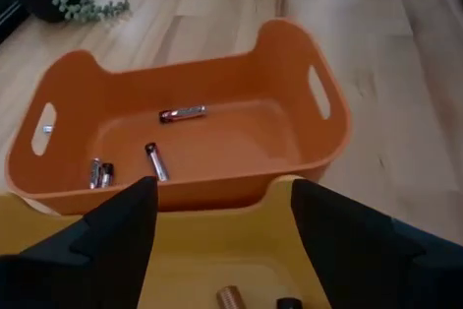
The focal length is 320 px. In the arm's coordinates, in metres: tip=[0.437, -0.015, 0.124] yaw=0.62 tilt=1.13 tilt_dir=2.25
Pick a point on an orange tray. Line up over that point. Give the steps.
Orange tray: pixel (222, 142)
Spot straight below the gripper: (234, 297)
Offset right in the picture ≈ 0.000 m
Offset up in the picture ≈ 0.124 m
Picture right, in the arm's axes = (cos(yaw), sin(yaw)) = (cos(0.62), sin(0.62)) = (0.814, 0.581)
Picture up, in the arm's axes = (-sin(yaw), cos(yaw)) = (-0.581, 0.814)
Move = offset right × picture right + offset up × picture up = 0.000 × (0.814, 0.581) + 0.124 × (-0.581, 0.814) = (-0.072, 0.101) m
Goal = tip + move = (0.437, -0.015) + (-0.072, 0.101) = (0.365, 0.086) m
Length of the move = √((-0.072)² + 0.101²) = 0.124 m
Lined up before the move (within 0.02 m)? 0.124 ≥ 0.02, so no
